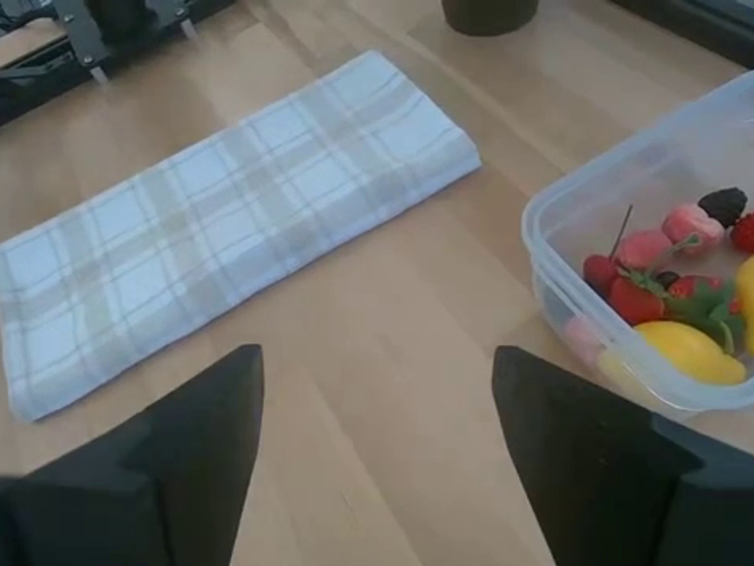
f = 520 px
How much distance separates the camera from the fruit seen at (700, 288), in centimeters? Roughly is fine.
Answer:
26 centimeters
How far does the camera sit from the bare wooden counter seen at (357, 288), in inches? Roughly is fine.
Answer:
14 inches
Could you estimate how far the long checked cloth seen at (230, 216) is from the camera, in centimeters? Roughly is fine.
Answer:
38 centimeters
